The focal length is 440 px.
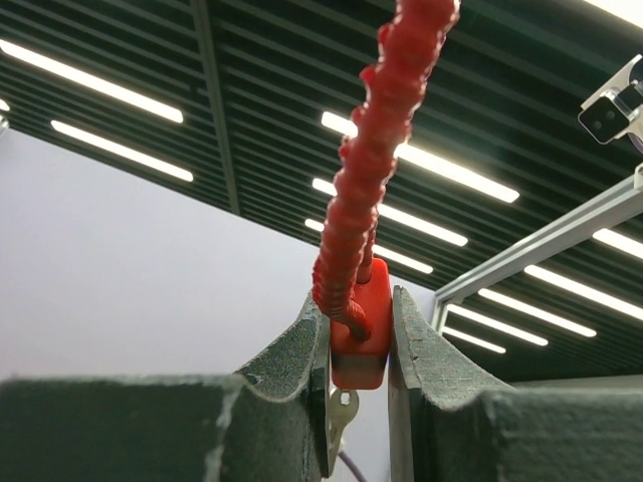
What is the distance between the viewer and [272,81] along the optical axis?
229.8cm

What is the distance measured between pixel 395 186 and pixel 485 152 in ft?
2.420

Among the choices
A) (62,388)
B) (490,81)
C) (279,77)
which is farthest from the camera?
(279,77)

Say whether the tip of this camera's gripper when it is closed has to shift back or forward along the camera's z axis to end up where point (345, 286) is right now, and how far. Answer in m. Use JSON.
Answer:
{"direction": "back", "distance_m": 0.066}

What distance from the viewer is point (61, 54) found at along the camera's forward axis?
2.847 meters

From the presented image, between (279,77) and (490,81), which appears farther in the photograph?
(279,77)

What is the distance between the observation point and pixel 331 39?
6.139 ft

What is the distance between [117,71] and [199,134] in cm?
58.8

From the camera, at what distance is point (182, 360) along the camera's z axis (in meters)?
0.867

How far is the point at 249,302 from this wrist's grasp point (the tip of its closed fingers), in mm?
797

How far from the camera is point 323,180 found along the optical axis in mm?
3032

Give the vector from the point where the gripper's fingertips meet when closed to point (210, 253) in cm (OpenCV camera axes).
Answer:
(-24.6, 0.8, 79.7)

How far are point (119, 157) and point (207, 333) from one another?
11.113ft

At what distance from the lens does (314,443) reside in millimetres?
88

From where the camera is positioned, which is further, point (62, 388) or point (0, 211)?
point (0, 211)

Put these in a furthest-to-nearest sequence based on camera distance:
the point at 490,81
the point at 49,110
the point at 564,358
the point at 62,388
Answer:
the point at 564,358 > the point at 49,110 > the point at 490,81 > the point at 62,388

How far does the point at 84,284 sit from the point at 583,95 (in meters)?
1.786

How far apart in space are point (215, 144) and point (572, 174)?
2.285m

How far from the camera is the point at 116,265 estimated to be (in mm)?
912

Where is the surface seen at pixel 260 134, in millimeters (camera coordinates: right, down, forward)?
(-374, -674, 2802)

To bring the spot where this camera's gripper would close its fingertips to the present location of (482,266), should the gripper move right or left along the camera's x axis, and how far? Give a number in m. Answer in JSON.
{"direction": "right", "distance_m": 0.279}

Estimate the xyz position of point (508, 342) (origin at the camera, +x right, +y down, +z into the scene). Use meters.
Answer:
(2.073, 1.129, 4.589)

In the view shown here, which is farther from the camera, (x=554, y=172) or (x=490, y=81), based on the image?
(x=554, y=172)

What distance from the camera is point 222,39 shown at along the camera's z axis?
219.6 centimetres

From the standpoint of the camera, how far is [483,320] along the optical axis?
14.014 feet

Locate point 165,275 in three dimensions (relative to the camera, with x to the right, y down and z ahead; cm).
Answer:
(-31.3, 7.1, 91.8)

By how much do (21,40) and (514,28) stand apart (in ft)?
9.513
